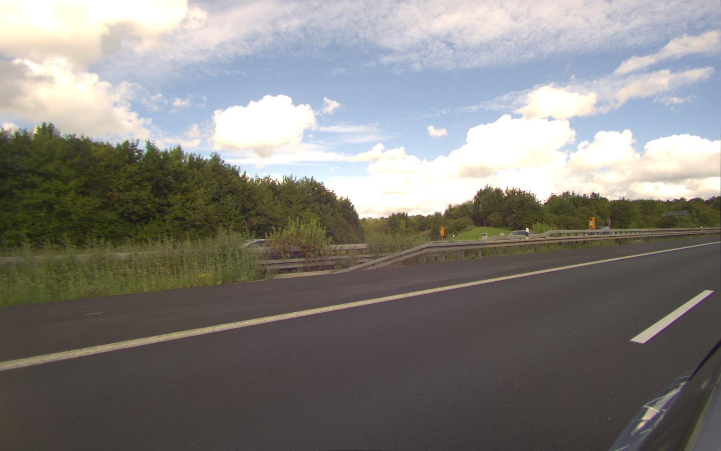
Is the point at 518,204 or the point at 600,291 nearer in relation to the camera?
the point at 600,291

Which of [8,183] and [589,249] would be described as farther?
[8,183]

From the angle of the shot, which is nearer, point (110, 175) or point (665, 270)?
point (665, 270)

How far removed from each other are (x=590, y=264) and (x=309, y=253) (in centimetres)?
1011

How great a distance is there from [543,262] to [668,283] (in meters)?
4.37

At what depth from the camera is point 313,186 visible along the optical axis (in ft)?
213

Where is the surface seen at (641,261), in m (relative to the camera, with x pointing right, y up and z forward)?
(10.80, -1.47, 14.10)

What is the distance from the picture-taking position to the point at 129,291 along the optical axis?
8.59 m

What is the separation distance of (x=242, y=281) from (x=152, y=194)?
124 feet

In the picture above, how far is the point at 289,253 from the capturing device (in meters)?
12.6

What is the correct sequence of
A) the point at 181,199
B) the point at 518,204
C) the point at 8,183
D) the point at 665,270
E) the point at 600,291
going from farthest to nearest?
the point at 518,204 > the point at 181,199 > the point at 8,183 > the point at 665,270 > the point at 600,291

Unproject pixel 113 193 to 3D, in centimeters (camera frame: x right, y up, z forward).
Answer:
(-2410, 263, 3718)

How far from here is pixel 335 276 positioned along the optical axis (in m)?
9.88

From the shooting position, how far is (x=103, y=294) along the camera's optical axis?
7.55 metres

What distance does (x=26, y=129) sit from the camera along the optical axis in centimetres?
3503

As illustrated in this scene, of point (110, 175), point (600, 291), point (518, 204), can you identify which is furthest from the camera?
point (518, 204)

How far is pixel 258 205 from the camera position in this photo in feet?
166

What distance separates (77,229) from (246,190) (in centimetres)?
2028

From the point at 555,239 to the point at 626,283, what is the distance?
1322cm

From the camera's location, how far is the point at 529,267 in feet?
40.3

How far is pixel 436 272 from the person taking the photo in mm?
11077

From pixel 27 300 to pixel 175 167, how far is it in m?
38.0

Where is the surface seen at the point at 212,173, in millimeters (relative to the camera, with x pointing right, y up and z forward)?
(-18198, 5761, 47270)
